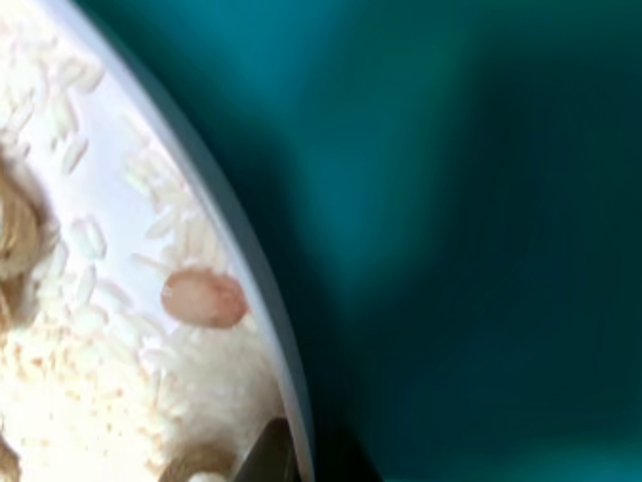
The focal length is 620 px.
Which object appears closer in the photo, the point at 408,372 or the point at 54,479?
the point at 408,372

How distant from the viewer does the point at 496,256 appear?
8.5cm

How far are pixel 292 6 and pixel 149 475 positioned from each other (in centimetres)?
8.2

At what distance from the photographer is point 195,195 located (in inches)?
3.70

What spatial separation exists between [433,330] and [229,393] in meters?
0.04

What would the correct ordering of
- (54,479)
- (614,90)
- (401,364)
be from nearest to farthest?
(614,90)
(401,364)
(54,479)

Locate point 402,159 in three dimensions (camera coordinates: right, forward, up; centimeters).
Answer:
(1.1, 8.5, 1.1)

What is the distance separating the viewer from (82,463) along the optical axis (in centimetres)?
11.3

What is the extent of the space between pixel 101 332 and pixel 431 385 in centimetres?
5.5

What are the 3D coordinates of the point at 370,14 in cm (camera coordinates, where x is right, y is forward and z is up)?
(0.6, 8.0, 2.9)

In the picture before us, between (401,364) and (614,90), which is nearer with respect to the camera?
(614,90)

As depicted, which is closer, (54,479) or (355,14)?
(355,14)

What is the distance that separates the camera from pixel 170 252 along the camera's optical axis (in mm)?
98

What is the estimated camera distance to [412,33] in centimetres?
7.9

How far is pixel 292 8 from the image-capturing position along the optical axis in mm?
83

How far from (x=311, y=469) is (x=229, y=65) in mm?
60

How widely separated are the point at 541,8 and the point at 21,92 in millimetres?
78

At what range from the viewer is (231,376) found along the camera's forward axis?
0.327 ft

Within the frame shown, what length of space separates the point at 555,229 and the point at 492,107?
0.059ft

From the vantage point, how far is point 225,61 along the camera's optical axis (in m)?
0.09

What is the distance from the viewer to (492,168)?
81 millimetres

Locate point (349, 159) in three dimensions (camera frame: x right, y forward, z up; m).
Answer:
(0.004, 0.087, 0.012)

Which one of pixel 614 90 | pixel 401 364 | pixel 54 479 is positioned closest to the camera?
pixel 614 90
